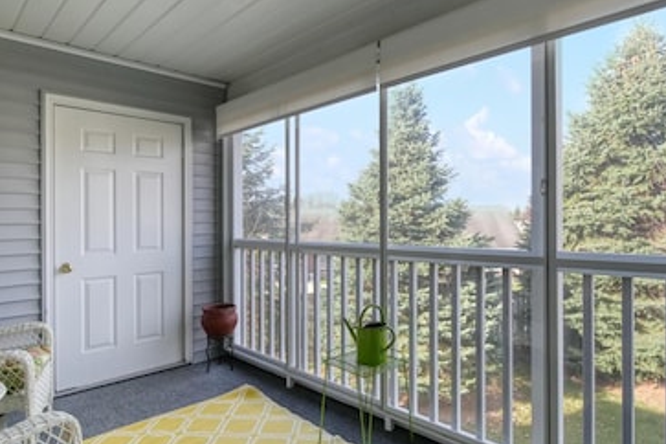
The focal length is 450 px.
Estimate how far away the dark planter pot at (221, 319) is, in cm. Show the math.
Endpoints: (199, 320), (237, 320)
Actual size ≈ 28.6 cm
Size in the image = 237 − 199 = 38 px
Distance from the camera = focal length × actual size / size in the image = 450 × 28.6 / 38 = 338.7 cm
